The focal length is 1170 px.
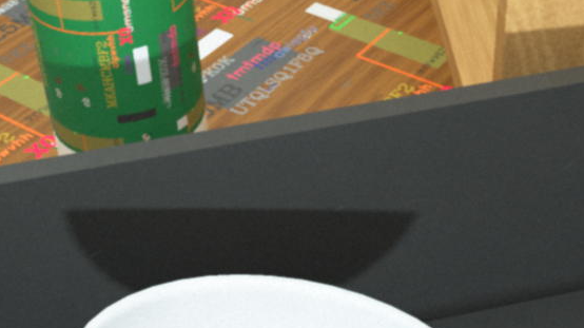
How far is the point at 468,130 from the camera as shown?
1.477 ft

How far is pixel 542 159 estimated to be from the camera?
46.9cm

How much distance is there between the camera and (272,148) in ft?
1.424

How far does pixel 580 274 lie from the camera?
0.518m

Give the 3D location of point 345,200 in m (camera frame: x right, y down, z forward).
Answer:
(0.021, 0.014, 0.459)

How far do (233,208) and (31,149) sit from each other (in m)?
0.215

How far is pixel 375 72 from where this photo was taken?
0.668 metres

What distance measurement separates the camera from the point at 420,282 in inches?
19.57

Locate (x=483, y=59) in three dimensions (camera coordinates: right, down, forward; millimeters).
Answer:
(106, -58, 644)

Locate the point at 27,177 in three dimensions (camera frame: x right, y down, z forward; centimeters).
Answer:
(-9.4, 0.5, 41.8)

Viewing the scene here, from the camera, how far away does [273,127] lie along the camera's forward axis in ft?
1.427

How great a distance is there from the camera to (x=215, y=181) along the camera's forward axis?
438 millimetres

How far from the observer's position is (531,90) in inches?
17.56
